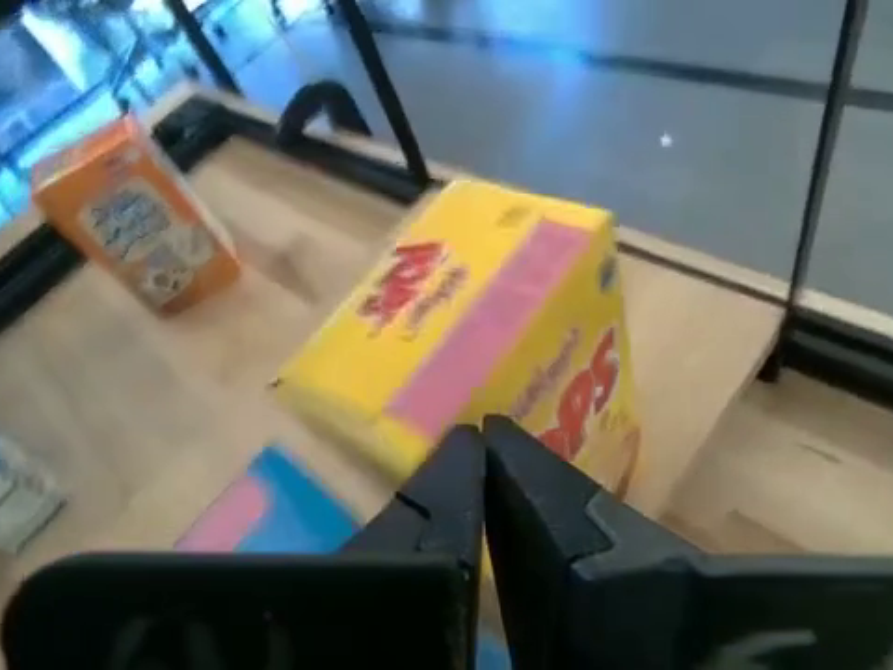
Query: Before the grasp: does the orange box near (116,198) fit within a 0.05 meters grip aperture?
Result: no
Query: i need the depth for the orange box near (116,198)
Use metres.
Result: 0.374
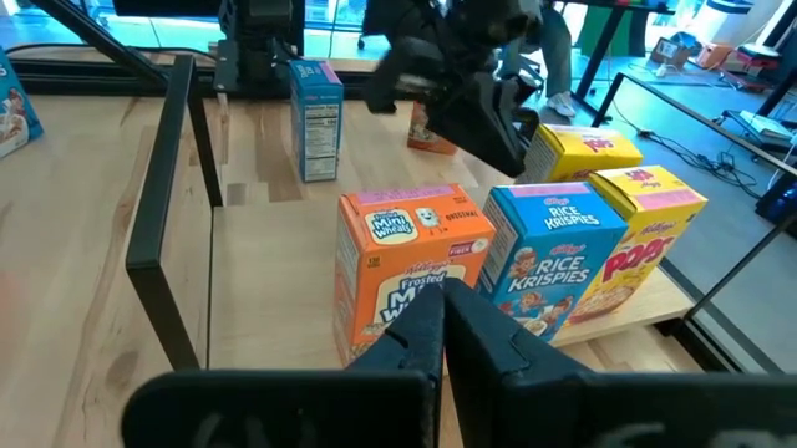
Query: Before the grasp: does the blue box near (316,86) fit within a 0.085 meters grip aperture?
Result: yes
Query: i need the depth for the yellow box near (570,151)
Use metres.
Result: 0.284
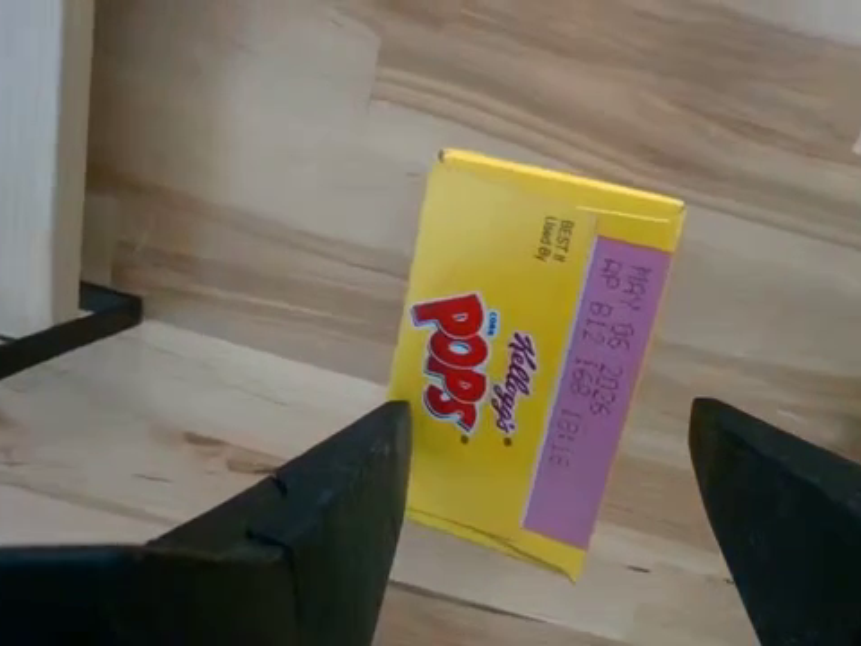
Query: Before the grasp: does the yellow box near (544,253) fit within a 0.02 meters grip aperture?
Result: no
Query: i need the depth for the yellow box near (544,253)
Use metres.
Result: 0.100
